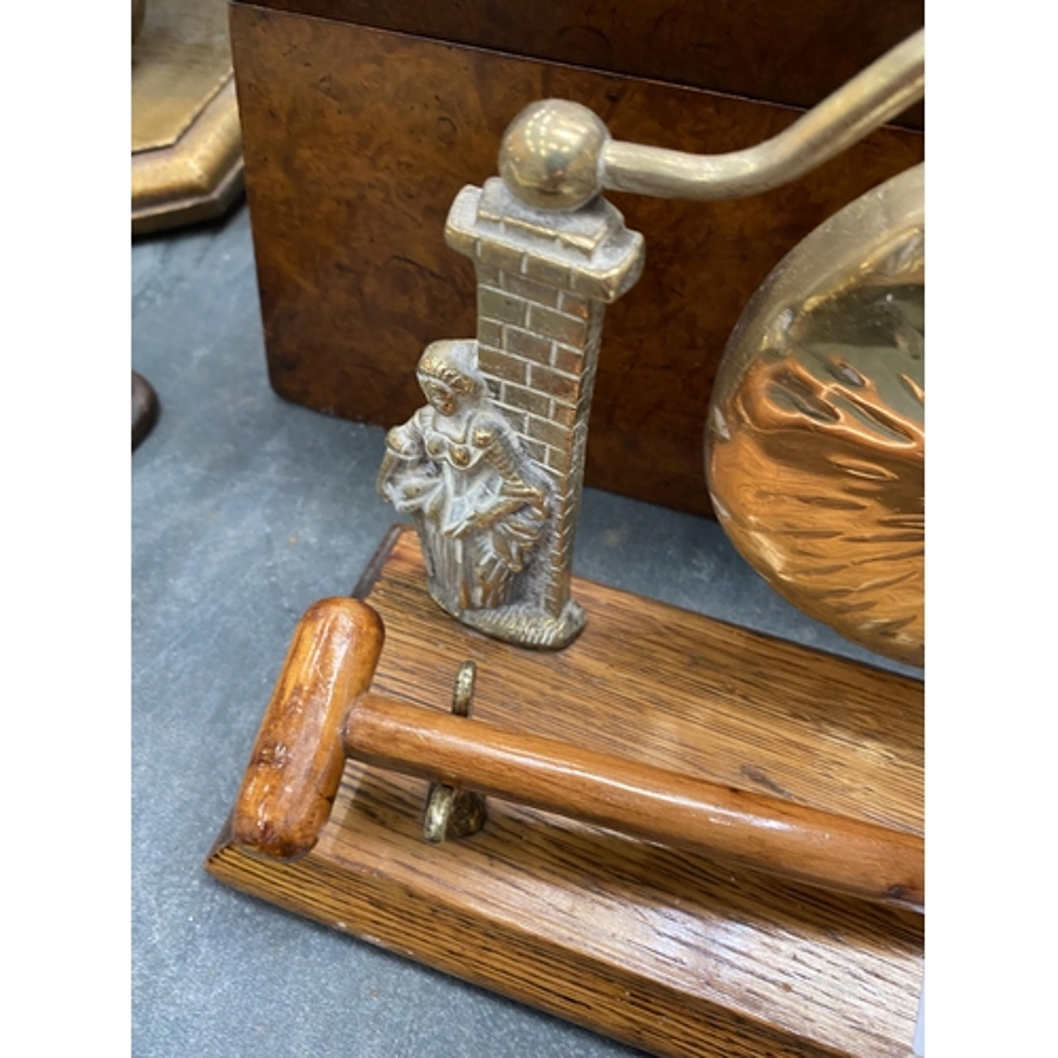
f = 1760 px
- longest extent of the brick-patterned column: 98 millimetres
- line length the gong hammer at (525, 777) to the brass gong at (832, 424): 111 millimetres
